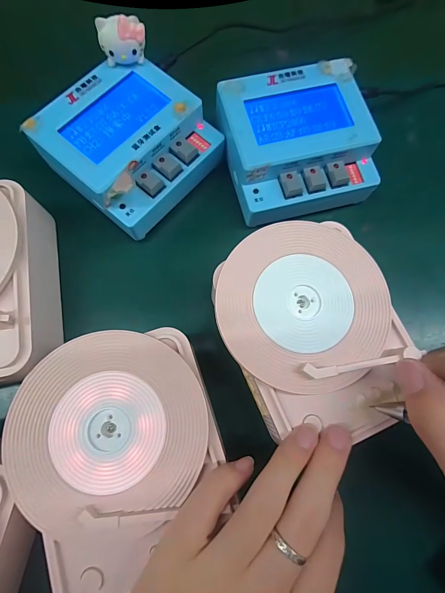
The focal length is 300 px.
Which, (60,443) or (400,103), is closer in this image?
(60,443)

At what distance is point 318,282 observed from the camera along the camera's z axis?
18.2 cm

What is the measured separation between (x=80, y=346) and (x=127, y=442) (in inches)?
2.21

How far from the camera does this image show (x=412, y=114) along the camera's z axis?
0.275m

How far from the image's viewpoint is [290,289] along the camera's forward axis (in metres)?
0.181

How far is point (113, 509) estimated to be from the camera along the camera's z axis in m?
0.148

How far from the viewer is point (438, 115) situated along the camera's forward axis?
0.269 metres

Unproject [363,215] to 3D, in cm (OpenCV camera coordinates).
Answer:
(11.5, -6.6, 24.9)

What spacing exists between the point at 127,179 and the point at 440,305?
0.248m

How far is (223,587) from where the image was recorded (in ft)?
0.406

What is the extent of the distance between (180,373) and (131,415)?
1.28 inches

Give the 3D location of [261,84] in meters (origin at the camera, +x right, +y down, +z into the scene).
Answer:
(0.028, -0.152, 0.218)

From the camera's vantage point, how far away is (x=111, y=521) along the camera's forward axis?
14.2cm

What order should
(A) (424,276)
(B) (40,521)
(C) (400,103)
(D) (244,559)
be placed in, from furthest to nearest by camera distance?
1. (C) (400,103)
2. (A) (424,276)
3. (B) (40,521)
4. (D) (244,559)

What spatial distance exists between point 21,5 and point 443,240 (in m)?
0.906

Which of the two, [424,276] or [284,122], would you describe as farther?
[424,276]

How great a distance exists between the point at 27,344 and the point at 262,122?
0.686 feet

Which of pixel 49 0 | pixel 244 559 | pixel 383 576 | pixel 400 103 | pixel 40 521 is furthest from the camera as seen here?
pixel 49 0

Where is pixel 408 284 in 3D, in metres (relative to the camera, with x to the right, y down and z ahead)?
(0.146, -0.009, 0.239)

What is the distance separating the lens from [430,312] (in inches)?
9.14

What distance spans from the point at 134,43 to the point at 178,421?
242 mm

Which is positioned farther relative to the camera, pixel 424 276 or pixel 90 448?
pixel 424 276

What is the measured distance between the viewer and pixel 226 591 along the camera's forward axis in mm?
123
